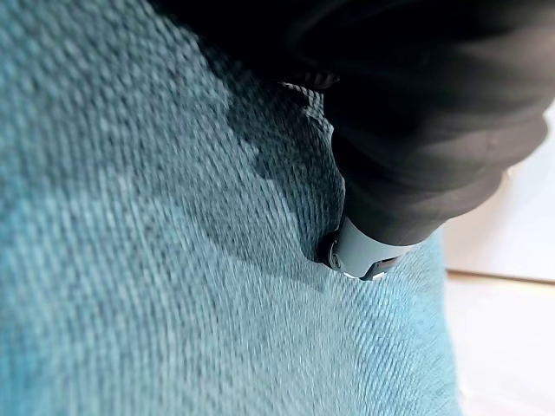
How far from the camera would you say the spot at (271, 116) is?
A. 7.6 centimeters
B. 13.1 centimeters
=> A. 7.6 centimeters
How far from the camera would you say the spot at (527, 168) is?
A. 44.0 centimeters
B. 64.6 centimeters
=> B. 64.6 centimeters
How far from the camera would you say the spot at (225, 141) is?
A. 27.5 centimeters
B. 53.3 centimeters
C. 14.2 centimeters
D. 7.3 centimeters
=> D. 7.3 centimeters
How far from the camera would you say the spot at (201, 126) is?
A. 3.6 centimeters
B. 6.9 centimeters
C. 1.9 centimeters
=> B. 6.9 centimeters
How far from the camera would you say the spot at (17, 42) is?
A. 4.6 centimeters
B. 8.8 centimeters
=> A. 4.6 centimeters
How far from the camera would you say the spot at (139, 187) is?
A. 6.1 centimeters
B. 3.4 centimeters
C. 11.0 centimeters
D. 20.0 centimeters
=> A. 6.1 centimeters
